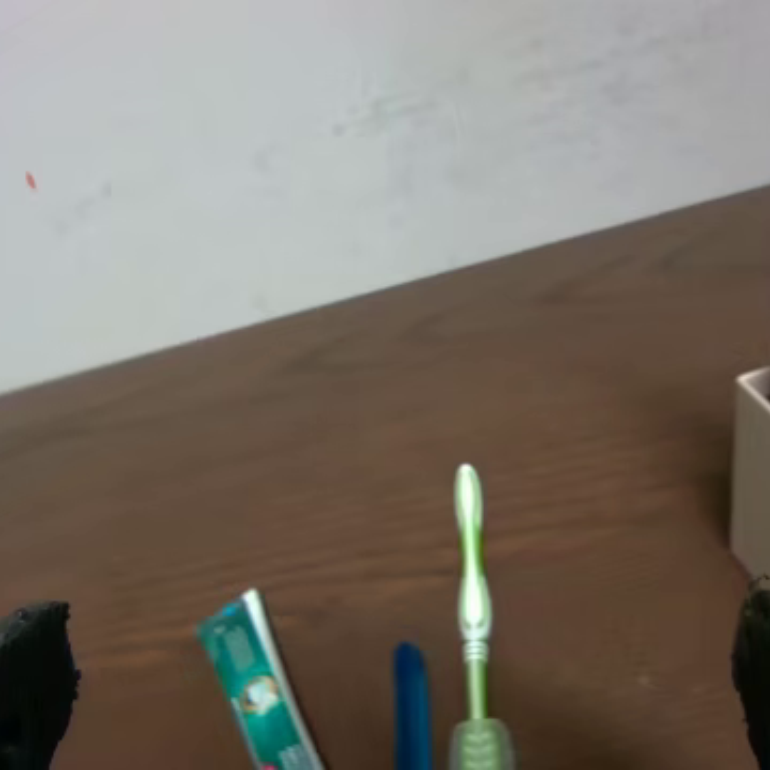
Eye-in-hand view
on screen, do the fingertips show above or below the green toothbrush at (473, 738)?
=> above
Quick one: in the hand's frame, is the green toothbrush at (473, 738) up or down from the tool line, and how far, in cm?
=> 14.3 down
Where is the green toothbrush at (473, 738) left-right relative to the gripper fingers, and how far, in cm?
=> 3.0 right
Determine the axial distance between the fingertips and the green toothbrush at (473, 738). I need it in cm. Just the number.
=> 9.1
